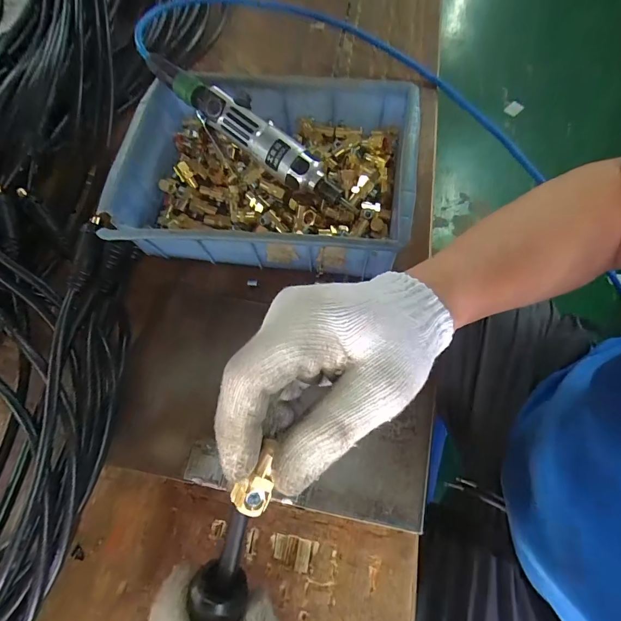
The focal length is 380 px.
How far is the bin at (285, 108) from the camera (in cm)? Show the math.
Opposite edges: (106, 176), (417, 193)
Real span ≈ 34.1 cm
Span in the image = √((417 - 106)² + (193 - 176)²) = 311 px
Depth = focal length · real span / span in the image = 380 · 34.1 / 311 = 41.7 cm
